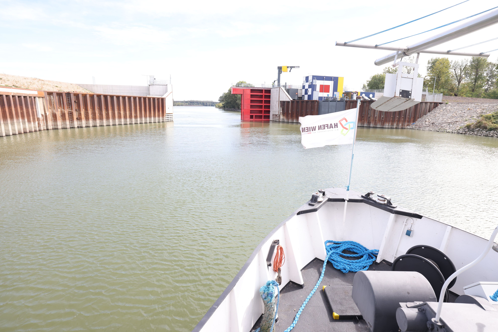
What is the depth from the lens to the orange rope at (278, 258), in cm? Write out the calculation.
Edges: (281, 245), (274, 271)
True span parallel to the image plane ~ 37.8 cm
Span in the image = sqrt((281 - 274)**2 + (271 - 245)**2) = 27 px
Focal length ~ 270 px
Depth = focal length * true span / span in the image = 270 * 37.8 / 27 = 378.0 cm
